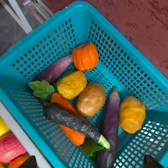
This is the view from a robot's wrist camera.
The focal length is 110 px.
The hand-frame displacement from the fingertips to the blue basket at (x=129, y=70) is 11 centimetres to the right, 2 centimetres up and 22 centimetres forward.
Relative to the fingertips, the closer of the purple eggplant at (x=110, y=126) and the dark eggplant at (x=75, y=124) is the dark eggplant.
